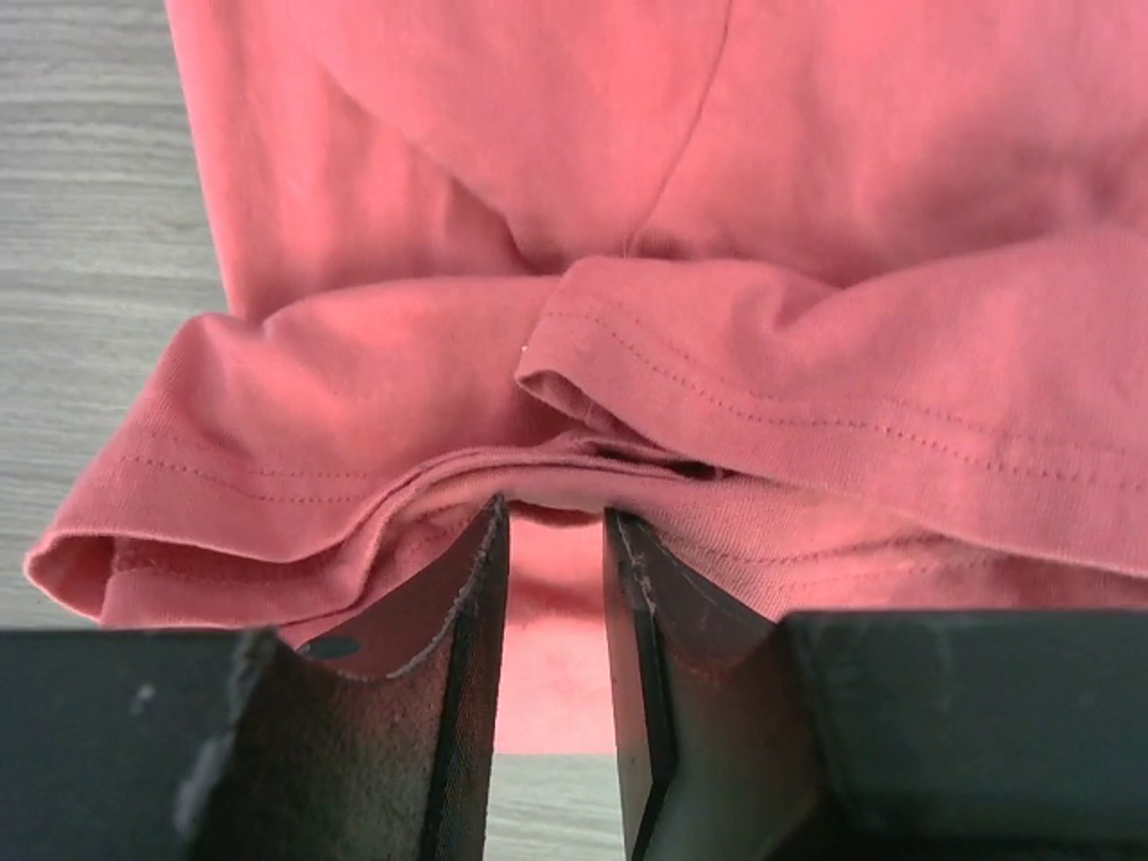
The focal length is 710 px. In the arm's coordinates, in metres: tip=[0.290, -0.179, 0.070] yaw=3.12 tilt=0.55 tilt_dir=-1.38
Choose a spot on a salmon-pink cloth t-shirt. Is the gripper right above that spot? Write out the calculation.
Salmon-pink cloth t-shirt: at (775, 278)
Spot straight below the gripper: (565, 500)
Error right in the picture ≈ 0.045 m
Error up in the picture ≈ 0.047 m
Picture right, in the arm's axes = (cos(yaw), sin(yaw)) = (cos(3.12), sin(3.12)) = (-1.000, 0.022)
Picture up, in the arm's axes = (-sin(yaw), cos(yaw)) = (-0.022, -1.000)
Move = error right × picture right + error up × picture up = 0.045 × (-1.000, 0.022) + 0.047 × (-0.022, -1.000) = (-0.046, -0.046) m
New position = tip + move = (0.290, -0.179) + (-0.046, -0.046) = (0.244, -0.225) m
Distance to move = √((-0.046)² + (-0.046)²) = 0.065 m
Lined up (within 0.02 m)? 0.065 ≥ 0.02, so no
